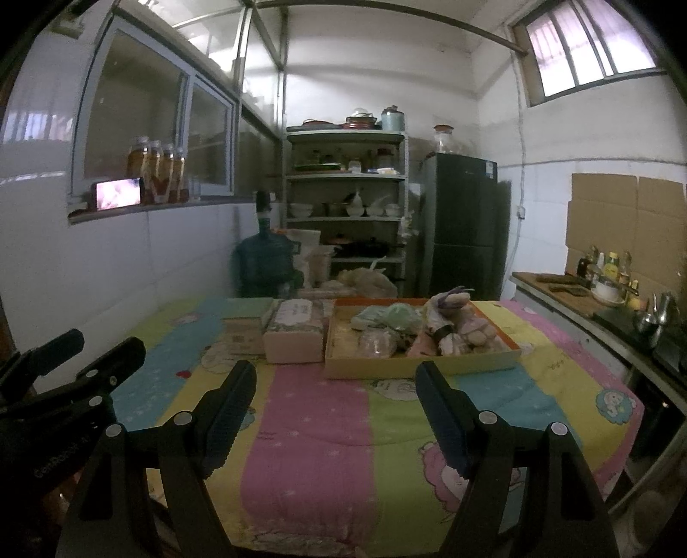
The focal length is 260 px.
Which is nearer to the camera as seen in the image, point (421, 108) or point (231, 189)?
point (231, 189)

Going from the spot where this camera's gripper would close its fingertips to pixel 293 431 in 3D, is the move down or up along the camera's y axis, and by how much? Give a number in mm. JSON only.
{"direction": "down", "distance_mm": 112}

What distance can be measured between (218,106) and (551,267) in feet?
7.39

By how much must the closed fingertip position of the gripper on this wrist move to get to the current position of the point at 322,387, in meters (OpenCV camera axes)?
(-0.021, 0.086, 0.201)

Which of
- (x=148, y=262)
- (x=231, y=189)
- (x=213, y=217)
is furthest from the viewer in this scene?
(x=231, y=189)

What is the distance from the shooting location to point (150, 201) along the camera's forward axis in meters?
0.52

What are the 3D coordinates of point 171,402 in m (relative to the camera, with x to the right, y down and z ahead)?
(-0.220, 0.145, 0.279)

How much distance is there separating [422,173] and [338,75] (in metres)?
1.31

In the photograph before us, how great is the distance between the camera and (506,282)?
2.00 m

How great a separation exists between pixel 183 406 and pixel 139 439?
27.0 cm

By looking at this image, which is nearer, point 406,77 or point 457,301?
point 457,301

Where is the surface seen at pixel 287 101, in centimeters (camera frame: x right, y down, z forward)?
(-48.7, -184.9, 203.3)

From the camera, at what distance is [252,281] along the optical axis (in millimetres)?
1186

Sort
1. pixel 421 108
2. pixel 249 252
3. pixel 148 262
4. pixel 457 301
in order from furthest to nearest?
pixel 421 108 → pixel 249 252 → pixel 148 262 → pixel 457 301

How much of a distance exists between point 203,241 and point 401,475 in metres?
0.92

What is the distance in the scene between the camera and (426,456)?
216 mm

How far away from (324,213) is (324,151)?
609 millimetres

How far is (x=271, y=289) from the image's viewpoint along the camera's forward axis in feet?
3.91

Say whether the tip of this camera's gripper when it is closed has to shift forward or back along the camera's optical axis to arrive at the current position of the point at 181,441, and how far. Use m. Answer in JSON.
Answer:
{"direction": "back", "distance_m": 0.068}

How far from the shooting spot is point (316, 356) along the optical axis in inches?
14.89

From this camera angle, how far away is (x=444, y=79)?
6.205 feet

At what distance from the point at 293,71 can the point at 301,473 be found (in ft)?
9.70

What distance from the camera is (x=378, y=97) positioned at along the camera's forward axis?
2.01 m

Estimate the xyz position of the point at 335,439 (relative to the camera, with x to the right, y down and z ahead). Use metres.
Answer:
(-0.002, 0.152, 0.245)

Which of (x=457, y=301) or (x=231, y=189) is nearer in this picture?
(x=457, y=301)

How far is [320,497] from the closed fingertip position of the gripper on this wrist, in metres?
0.15

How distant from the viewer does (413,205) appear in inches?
89.53
